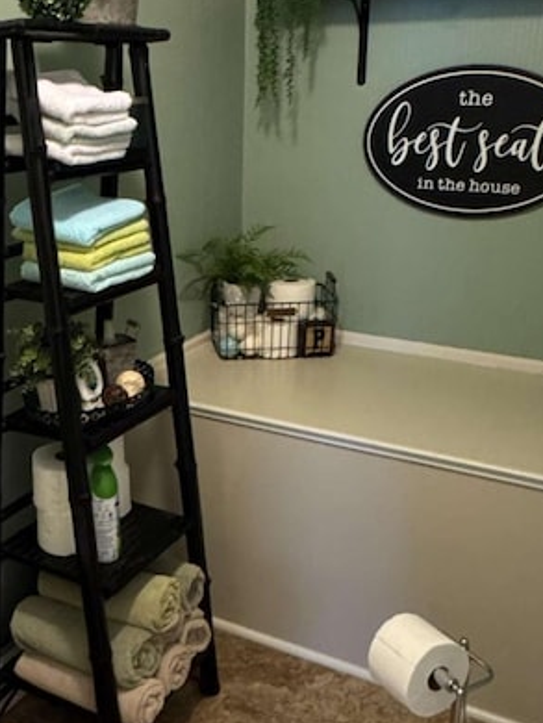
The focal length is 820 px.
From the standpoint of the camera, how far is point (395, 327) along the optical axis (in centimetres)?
257

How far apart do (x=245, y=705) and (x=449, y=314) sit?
4.11 ft

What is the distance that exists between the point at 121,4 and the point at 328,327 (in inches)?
47.4

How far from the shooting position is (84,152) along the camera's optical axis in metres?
1.48

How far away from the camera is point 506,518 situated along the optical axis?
1838mm

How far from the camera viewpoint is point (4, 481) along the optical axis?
179cm

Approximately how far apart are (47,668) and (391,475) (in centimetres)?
89

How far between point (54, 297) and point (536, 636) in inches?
51.3

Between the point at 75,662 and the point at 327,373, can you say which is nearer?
the point at 75,662

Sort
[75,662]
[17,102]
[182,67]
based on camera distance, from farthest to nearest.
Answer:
[182,67] → [75,662] → [17,102]

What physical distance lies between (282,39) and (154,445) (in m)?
1.27

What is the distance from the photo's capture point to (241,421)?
2045 millimetres

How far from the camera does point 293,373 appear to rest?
236 cm

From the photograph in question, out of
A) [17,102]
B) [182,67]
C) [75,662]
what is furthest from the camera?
[182,67]

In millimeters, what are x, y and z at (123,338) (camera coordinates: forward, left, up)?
(1777, 329, 50)

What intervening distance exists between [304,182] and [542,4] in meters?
0.78

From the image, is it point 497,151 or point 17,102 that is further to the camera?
point 497,151

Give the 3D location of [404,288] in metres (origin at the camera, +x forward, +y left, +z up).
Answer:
(2.52, -0.39, 0.22)

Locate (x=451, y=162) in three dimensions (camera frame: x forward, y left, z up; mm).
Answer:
(2371, -496, 555)

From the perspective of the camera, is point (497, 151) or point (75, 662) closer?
point (75, 662)

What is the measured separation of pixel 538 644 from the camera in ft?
6.17

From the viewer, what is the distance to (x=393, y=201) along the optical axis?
246 cm

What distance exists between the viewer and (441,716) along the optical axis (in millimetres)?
2011
